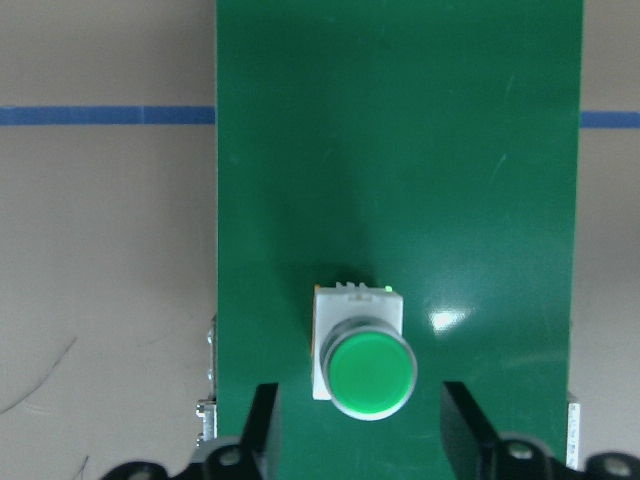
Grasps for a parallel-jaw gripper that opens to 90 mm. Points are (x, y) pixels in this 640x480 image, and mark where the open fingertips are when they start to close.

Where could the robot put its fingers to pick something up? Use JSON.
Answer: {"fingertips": [[286, 343], [422, 344]]}

